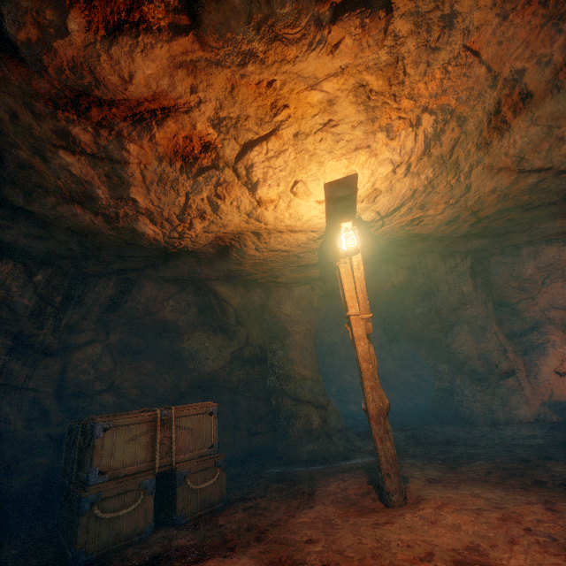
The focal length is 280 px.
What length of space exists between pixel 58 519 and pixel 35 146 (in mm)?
6004

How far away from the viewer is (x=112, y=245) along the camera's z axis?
5645 mm

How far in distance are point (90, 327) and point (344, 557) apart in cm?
774

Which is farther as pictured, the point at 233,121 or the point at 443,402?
the point at 443,402

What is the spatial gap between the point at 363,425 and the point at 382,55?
471 inches

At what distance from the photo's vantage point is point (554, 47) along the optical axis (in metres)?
3.68

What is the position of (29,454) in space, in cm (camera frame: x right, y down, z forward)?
(-570, 385, 637)

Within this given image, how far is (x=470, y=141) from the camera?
462 cm

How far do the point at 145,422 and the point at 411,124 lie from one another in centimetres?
616

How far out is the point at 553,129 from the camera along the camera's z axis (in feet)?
14.6

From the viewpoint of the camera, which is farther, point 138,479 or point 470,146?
point 470,146

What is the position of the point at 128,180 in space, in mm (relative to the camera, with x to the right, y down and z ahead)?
(-2176, -1440, 3990)

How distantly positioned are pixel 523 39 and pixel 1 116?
6312 mm

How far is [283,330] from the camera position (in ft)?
30.2

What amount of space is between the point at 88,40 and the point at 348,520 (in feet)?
19.6

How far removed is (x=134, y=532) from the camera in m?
4.07

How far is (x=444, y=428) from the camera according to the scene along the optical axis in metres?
8.58

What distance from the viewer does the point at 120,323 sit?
27.0 feet

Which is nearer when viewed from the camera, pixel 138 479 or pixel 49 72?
pixel 49 72

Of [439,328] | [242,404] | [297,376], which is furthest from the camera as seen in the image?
[439,328]

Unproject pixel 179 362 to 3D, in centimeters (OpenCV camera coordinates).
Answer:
(-323, 248, 886)

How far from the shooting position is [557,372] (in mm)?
8703

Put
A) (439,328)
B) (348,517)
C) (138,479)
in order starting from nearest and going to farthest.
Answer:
1. (348,517)
2. (138,479)
3. (439,328)
